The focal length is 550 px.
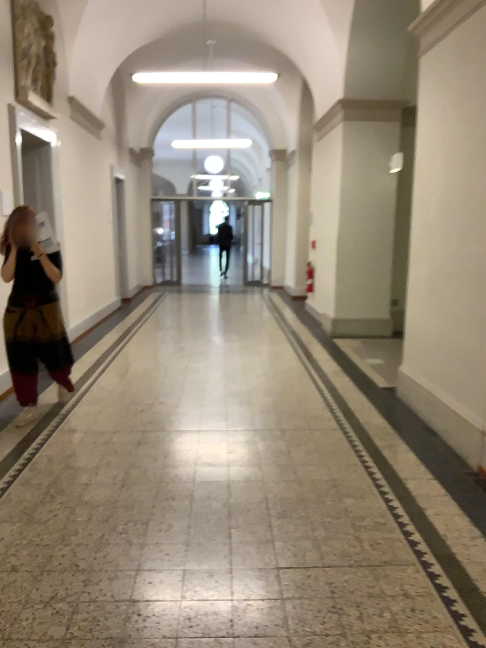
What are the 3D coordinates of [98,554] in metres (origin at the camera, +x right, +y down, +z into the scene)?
(-0.64, 1.03, 2.41)

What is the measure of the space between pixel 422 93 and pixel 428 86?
0.07 metres

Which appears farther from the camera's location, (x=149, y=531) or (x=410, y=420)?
(x=410, y=420)

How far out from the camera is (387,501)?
9.52 ft

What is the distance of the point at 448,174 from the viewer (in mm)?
3764

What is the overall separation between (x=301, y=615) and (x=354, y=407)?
2.41m

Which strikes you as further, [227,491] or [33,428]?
[33,428]

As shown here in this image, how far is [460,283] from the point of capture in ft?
11.6

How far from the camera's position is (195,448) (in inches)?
141

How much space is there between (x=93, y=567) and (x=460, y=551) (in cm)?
162

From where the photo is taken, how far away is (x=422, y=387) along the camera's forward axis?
419 cm

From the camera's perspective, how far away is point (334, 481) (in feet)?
10.3

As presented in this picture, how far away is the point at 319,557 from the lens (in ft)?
7.91

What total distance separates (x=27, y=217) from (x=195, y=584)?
2.86 metres

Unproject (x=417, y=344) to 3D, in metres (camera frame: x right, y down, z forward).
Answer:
(1.39, 0.18, 4.37)

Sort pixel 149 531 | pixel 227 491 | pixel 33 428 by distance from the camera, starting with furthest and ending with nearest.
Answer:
1. pixel 33 428
2. pixel 227 491
3. pixel 149 531

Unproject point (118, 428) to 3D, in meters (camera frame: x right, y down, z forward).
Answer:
(-0.90, 0.76, 3.92)

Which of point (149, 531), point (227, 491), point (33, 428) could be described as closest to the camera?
point (149, 531)

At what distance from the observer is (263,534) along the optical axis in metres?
2.58

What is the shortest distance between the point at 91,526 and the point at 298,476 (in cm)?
120

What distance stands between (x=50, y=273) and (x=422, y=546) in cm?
312

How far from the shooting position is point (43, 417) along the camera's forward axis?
4.07 meters
